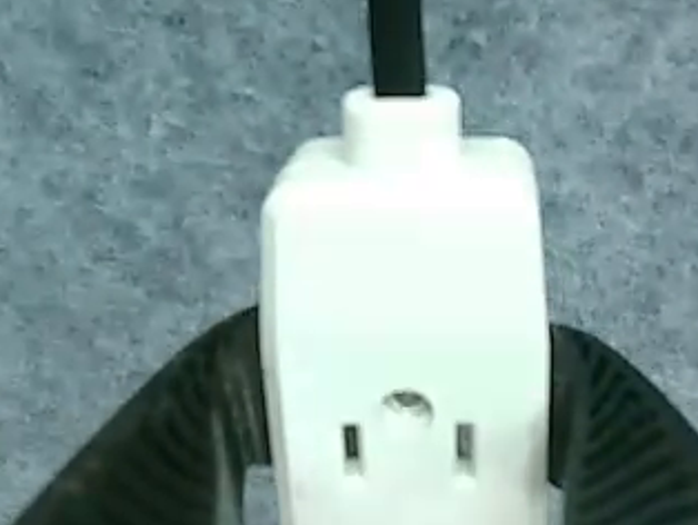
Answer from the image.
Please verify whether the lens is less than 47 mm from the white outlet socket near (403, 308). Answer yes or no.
no
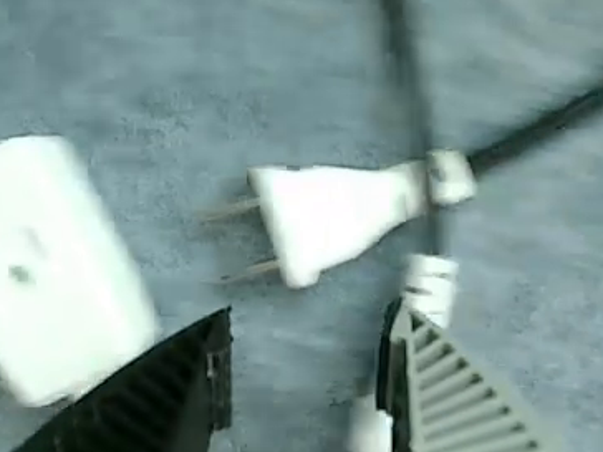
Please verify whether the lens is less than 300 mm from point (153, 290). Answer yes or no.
yes
